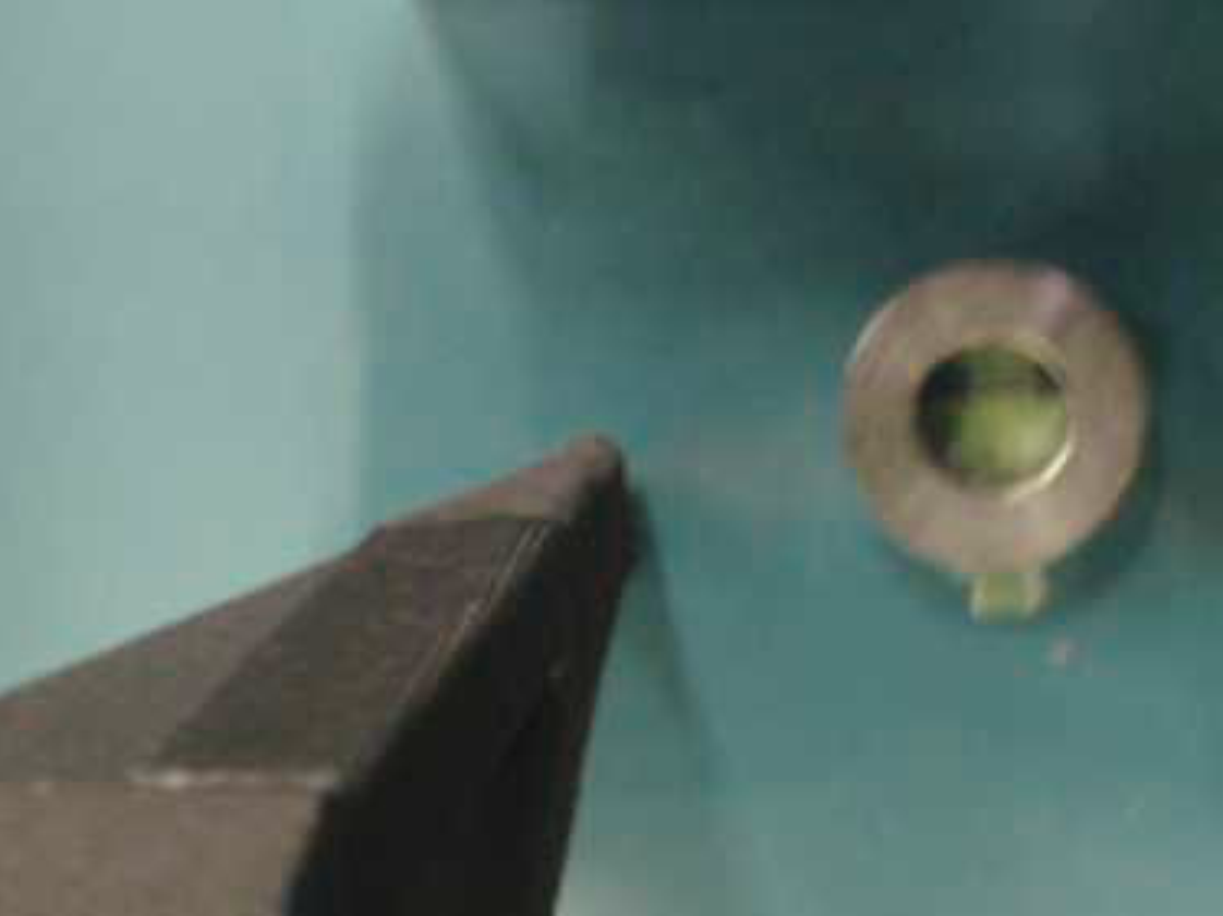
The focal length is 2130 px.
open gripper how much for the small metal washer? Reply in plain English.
In reality, the small metal washer is 23 mm wide.
